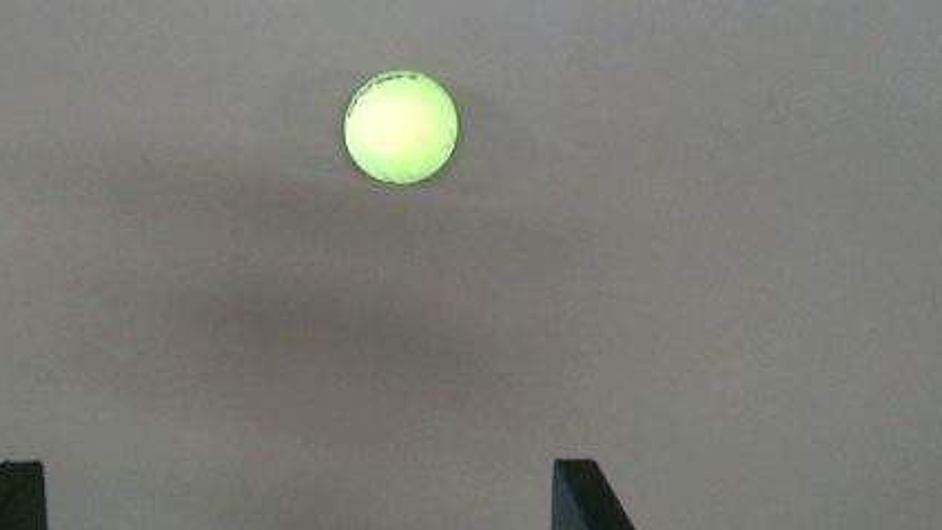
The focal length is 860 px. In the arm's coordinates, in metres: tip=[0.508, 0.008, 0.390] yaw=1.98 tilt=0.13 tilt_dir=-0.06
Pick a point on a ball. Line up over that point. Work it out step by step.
Ball: at (402, 127)
Where the gripper would land: (374, 132)
Offset right in the picture ≈ 0.016 m
Offset up in the picture ≈ 0.003 m
Picture right, in the arm's axes = (cos(yaw), sin(yaw)) = (cos(1.98), sin(1.98)) = (-0.398, 0.917)
Picture up, in the arm's axes = (-sin(yaw), cos(yaw)) = (-0.917, -0.398)
Move = offset right * picture right + offset up * picture up = 0.016 * (-0.398, 0.917) + 0.003 * (-0.917, -0.398) = (-0.009, 0.013) m
New position = tip + move = (0.508, 0.008) + (-0.009, 0.013) = (0.499, 0.021) m
Length of the move = sqrt((-0.009)^2 + 0.013^2) = 0.016 m
Already lined up (within 0.02 m)? 0.016 < 0.02, so yes
